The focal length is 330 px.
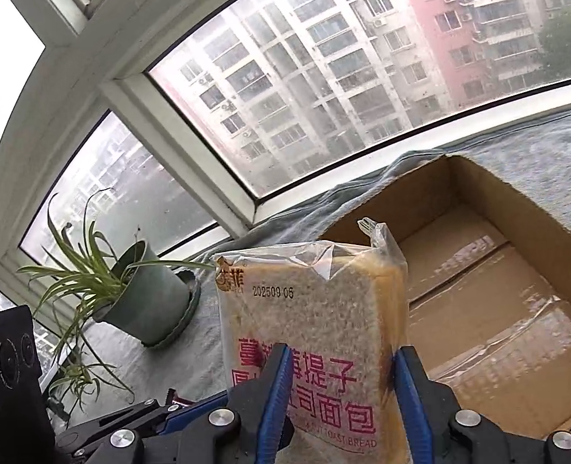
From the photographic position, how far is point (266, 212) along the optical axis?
20.31 inches

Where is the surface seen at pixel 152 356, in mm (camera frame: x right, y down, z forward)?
(-220, 190, 479)

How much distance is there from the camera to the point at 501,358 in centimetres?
19.0

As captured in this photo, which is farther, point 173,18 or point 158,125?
point 158,125

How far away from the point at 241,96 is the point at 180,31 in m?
0.125

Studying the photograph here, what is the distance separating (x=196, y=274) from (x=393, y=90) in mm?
405

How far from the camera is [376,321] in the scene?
0.104 meters

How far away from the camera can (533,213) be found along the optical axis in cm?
19.5

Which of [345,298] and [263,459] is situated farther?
[345,298]

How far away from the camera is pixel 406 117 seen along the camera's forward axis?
0.410 m

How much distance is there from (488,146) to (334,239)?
0.231m

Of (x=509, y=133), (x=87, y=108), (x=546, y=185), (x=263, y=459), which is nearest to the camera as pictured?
(x=263, y=459)

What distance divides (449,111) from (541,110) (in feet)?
0.420

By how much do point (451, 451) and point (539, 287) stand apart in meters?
0.216

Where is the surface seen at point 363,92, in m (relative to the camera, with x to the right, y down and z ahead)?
(0.093, -0.183, 0.399)

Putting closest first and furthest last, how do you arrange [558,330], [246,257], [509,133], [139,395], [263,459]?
[263,459] → [246,257] → [558,330] → [509,133] → [139,395]

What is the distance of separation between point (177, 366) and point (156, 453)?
0.396 metres

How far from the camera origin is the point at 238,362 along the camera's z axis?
0.474ft

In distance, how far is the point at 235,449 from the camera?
6.7 centimetres

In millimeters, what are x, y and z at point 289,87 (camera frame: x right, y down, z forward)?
(0, -189, 409)

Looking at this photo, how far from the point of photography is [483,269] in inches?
9.73

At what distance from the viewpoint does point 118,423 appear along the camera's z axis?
0.482 ft

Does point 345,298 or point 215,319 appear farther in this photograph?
point 215,319
